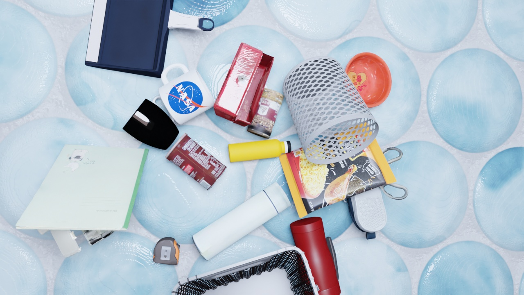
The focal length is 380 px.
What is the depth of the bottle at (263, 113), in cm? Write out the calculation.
Opposite edges: (274, 90), (257, 135)
True size ≈ 11.0 cm
Size in the image = sqrt((274 - 257)^2 + (135 - 90)^2) = 48 px
Distance = focal length * true size / size in the image = 380 * 11.0 / 48 = 87.1 cm
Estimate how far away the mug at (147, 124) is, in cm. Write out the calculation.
Opposite edges: (133, 113), (173, 142)
True size ≈ 10.8 cm
Size in the image = sqrt((173 - 133)^2 + (142 - 113)^2) = 49 px
Distance = focal length * true size / size in the image = 380 * 10.8 / 49 = 83.8 cm
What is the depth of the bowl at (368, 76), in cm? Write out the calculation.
Opposite edges: (354, 55), (384, 101)
True size ≈ 13.0 cm
Size in the image = sqrt((384 - 354)^2 + (101 - 55)^2) = 55 px
Distance = focal length * true size / size in the image = 380 * 13.0 / 55 = 89.8 cm
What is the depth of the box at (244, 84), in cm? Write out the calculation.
Opposite edges: (260, 50), (230, 121)
True size ≈ 16.9 cm
Size in the image = sqrt((260 - 230)^2 + (121 - 50)^2) = 77 px
Distance = focal length * true size / size in the image = 380 * 16.9 / 77 = 83.4 cm
